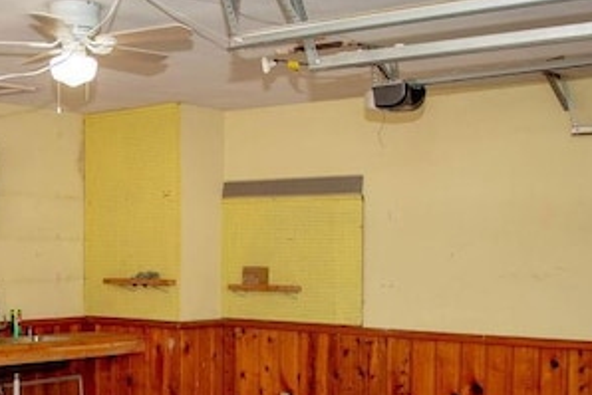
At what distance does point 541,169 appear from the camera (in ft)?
17.9

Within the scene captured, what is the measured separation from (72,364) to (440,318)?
267 centimetres

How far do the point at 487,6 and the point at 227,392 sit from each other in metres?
4.19

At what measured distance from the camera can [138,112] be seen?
645 cm

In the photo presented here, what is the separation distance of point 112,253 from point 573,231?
3.11m

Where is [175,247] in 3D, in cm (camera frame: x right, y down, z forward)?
(-82, 34, 626)

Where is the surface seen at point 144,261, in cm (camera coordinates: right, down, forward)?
(-107, 44, 641)

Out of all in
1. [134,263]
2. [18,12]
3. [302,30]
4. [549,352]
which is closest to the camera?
[302,30]

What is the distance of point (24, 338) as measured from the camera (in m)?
5.96

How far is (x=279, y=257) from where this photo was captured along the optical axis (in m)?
6.37

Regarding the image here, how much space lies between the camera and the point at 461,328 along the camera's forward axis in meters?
5.66

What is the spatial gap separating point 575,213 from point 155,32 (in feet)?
9.48

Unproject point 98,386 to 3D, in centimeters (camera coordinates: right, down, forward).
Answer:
(-144, 138, 657)

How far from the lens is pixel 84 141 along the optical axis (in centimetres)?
675

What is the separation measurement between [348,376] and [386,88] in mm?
2202

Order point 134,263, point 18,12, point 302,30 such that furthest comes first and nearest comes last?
1. point 134,263
2. point 18,12
3. point 302,30

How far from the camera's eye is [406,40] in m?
4.49

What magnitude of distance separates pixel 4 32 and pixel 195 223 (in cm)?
252

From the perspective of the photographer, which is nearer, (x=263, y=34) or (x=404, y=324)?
(x=263, y=34)

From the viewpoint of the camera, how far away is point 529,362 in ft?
17.8

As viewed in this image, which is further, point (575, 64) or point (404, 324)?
point (404, 324)

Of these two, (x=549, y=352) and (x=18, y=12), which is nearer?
(x=18, y=12)

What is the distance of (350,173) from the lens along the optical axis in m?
6.11
